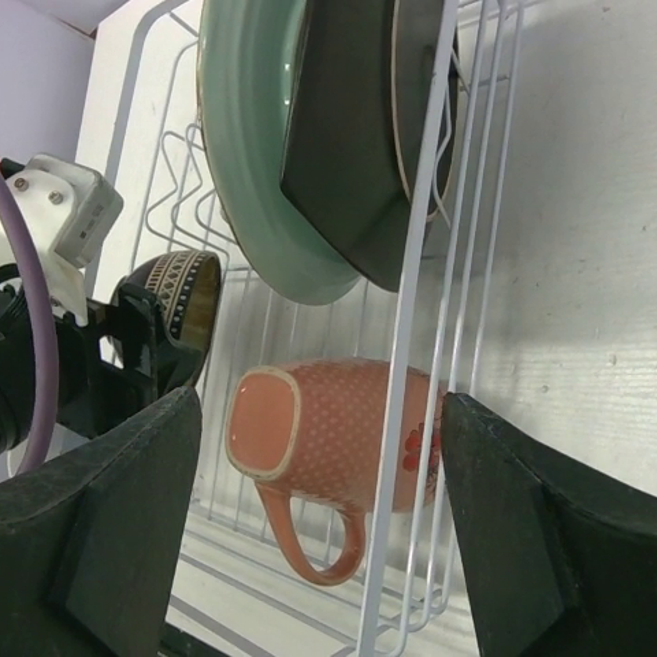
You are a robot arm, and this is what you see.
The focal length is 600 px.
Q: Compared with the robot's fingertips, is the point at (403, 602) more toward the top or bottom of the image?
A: The point at (403, 602) is closer to the bottom edge than the robot's fingertips.
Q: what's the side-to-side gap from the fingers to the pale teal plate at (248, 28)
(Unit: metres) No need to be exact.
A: 0.03 metres to the left or so.
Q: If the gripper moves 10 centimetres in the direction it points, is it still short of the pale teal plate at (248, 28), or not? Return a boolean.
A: True
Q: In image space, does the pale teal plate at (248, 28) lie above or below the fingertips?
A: In the picture, the pale teal plate at (248, 28) is above the fingertips.
